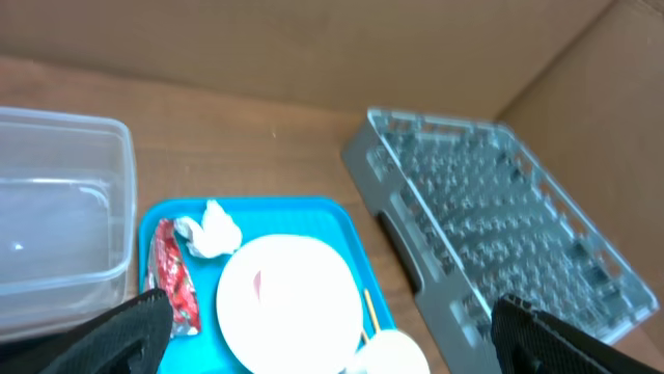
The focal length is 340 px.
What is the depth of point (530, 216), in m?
0.774
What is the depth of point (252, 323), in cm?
38.5
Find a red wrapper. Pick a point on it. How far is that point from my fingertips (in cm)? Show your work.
Where the fingertips would meet: pixel (329, 307), depth ~ 9.5 cm
Red wrapper: pixel (167, 275), depth ~ 36.1 cm
Forward = object depth - fingertip depth = 36.1 - 9.5 = 26.6 cm
Right of the fingertips ~ -17.7 cm
Down from the fingertips ~ 6.1 cm
Total distance = sqrt(forward**2 + right**2 + down**2) = sqrt(26.6**2 + (-17.7)**2 + 6.1**2) = 32.5 cm
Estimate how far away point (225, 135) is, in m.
0.568
